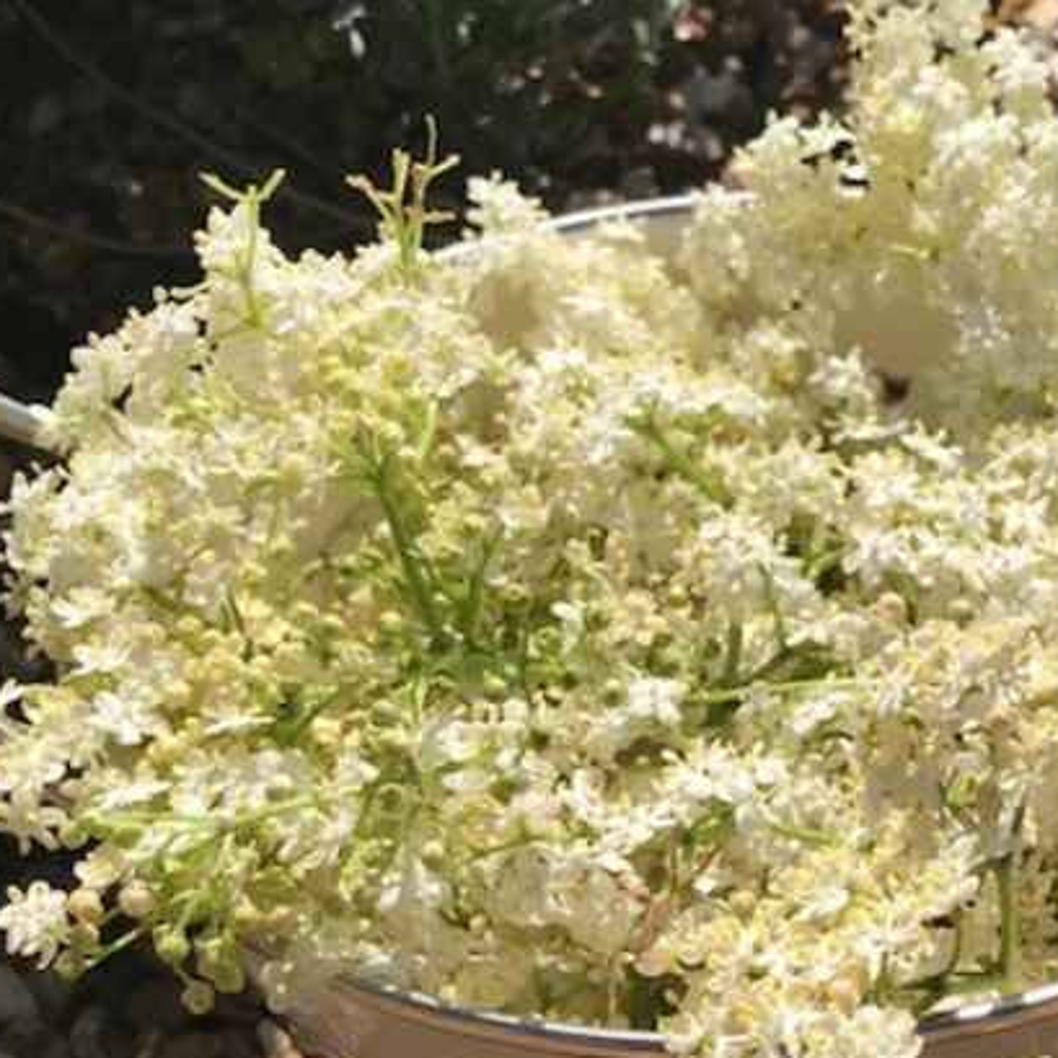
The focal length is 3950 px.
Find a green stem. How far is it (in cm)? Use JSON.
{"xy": [1007, 922], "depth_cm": 64.5}
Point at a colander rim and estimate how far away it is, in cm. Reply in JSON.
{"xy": [1048, 992], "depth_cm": 61.7}
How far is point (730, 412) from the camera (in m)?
0.695
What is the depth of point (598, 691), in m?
0.664
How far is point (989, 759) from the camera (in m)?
0.644
